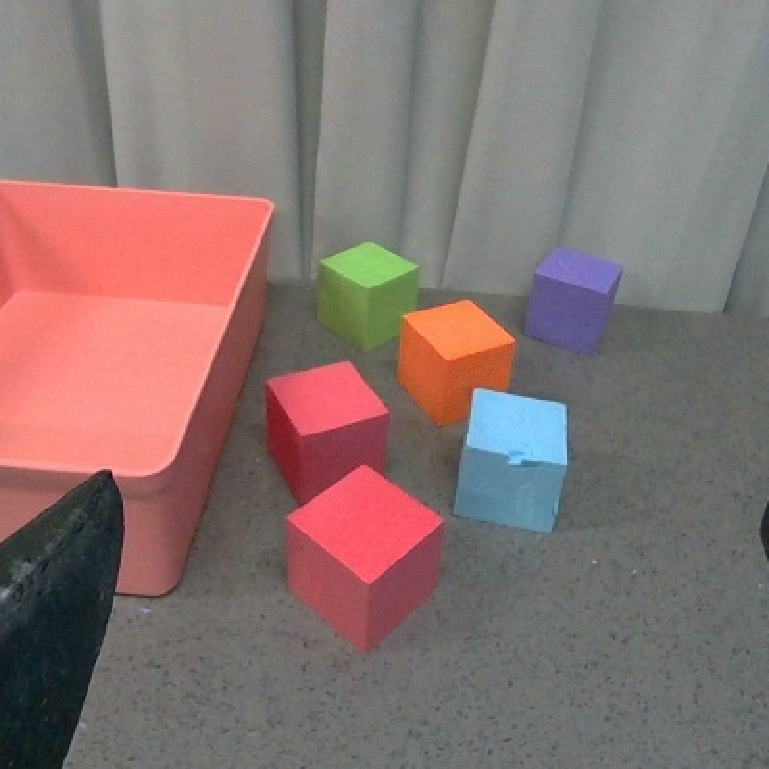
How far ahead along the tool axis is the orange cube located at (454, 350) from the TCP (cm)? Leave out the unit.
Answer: 38.4
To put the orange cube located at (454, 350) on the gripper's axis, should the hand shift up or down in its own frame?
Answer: down
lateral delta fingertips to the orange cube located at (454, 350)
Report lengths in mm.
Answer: 51 right
